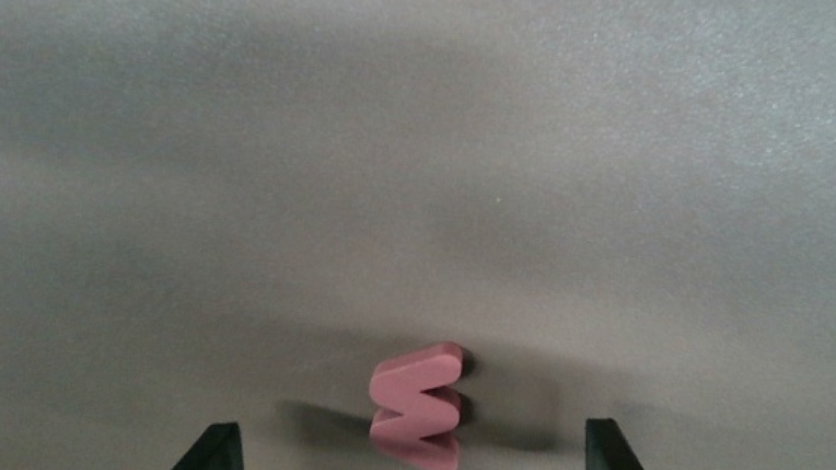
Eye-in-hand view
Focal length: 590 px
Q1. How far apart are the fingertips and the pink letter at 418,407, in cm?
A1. 1.5cm.

